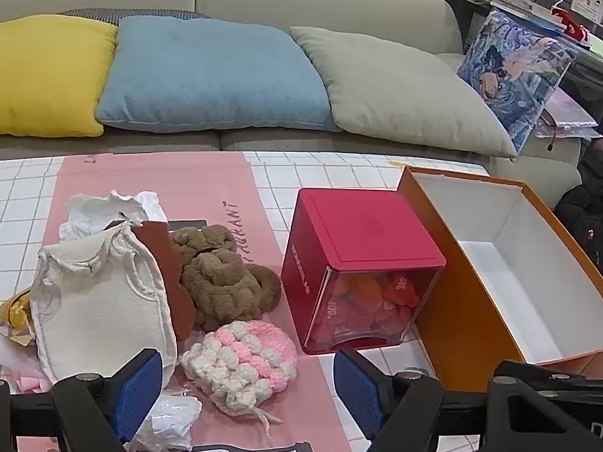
Input: Does the part of the orange box @ (x=519, y=294) fall inside the left half of the frame?
Output: No.
Input: If someone looks at a mirrored copy of this photo, which side, right or left, should they search for the soft white cloth bag @ (x=97, y=291)?
Output: Right.
